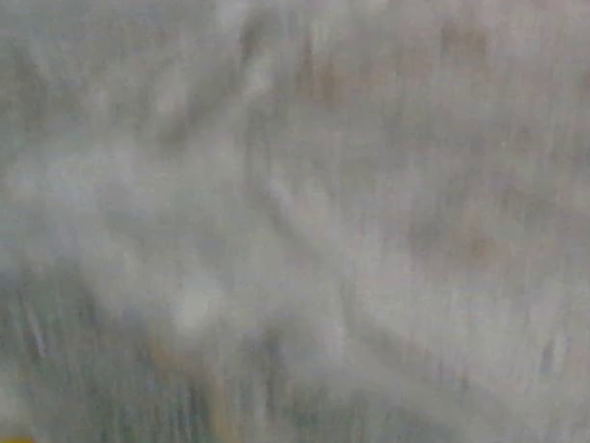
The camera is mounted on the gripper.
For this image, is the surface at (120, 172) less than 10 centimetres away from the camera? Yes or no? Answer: No.
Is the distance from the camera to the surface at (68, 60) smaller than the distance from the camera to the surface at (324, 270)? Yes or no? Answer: No.
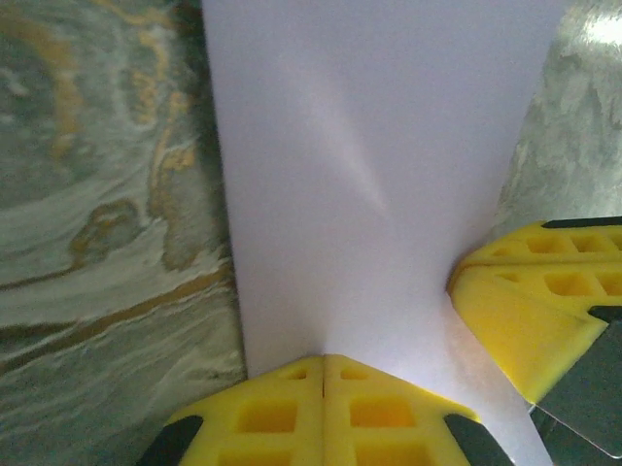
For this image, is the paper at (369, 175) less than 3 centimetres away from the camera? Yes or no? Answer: No.
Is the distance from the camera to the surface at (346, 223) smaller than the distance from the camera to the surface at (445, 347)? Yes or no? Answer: Yes.
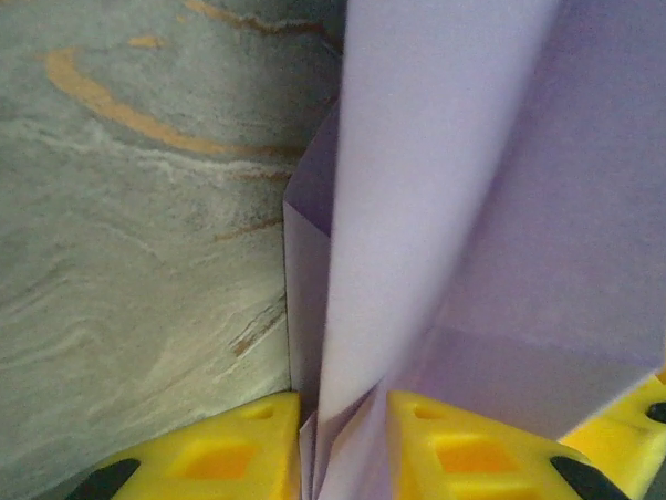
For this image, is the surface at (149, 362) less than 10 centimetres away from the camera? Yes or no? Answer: Yes.
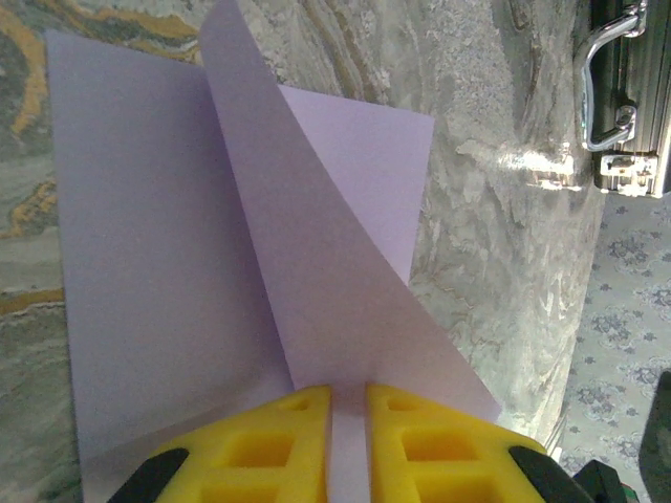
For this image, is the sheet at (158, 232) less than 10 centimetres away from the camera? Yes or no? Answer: Yes.
